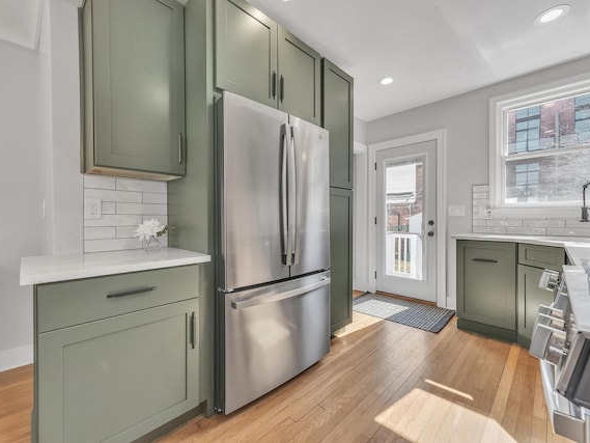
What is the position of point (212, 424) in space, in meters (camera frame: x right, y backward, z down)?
(-0.45, -1.56, 1.11)

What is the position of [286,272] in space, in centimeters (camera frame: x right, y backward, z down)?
(-5, -186, 33)

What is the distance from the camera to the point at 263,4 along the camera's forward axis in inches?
77.5

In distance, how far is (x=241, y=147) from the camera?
1.62 meters

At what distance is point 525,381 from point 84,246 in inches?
117

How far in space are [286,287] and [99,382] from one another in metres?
1.03

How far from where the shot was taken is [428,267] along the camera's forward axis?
3560 mm

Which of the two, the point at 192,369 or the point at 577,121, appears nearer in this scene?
the point at 192,369

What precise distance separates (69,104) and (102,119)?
0.40 m

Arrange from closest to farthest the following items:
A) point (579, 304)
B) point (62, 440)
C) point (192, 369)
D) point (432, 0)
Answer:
point (579, 304)
point (62, 440)
point (192, 369)
point (432, 0)

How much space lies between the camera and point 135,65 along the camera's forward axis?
1.63 metres

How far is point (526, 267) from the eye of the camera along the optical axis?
7.55 feet

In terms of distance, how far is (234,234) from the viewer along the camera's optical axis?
1593 millimetres

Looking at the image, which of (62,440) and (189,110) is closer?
(62,440)

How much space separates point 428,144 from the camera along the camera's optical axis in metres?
3.54

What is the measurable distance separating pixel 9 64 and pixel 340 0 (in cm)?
248

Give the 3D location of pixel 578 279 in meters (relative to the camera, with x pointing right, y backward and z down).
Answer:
(0.96, -0.94, 0.20)

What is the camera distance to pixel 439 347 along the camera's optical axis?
2424 millimetres

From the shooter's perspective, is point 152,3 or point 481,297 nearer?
point 152,3

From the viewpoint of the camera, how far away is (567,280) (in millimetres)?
923

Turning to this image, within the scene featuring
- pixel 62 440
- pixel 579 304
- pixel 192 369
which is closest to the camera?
pixel 579 304

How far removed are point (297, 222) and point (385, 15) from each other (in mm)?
1634

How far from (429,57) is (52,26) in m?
2.79
